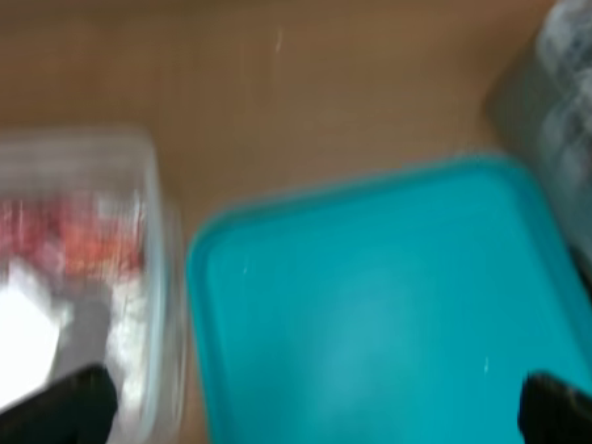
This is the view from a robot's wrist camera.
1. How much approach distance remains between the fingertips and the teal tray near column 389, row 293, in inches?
8.7 in
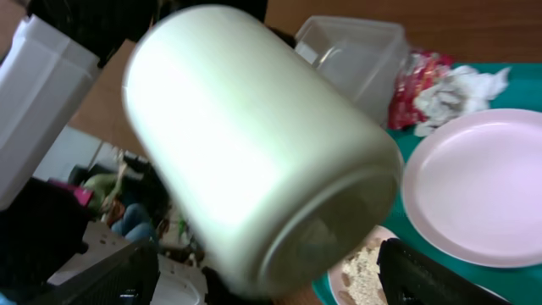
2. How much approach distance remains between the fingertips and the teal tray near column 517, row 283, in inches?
4.8 in
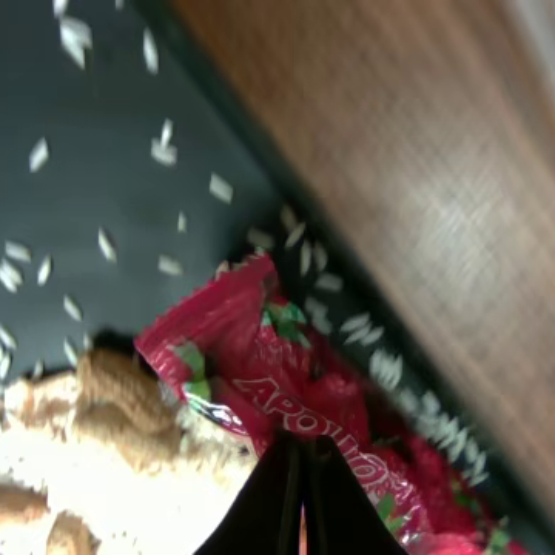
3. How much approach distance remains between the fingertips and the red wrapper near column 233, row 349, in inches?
0.9 in
